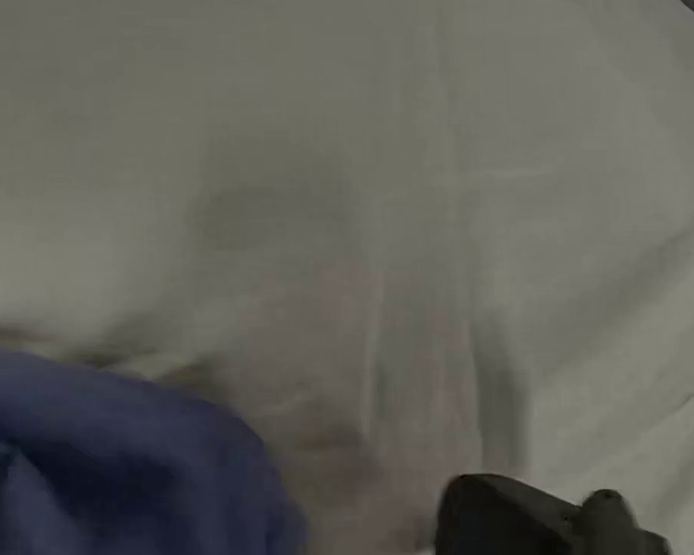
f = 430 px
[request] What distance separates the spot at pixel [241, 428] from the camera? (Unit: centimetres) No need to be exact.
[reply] Approx. 10 cm.
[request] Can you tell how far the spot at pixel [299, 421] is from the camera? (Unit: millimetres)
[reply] Approx. 102 mm.
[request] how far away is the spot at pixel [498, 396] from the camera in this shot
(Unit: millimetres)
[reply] Approx. 121 mm.
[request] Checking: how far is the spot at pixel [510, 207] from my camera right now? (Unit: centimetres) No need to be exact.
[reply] Approx. 15 cm.
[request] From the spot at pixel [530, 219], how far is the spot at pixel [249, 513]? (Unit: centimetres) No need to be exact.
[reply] Approx. 13 cm.
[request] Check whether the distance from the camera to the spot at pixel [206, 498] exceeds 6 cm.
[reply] Yep.
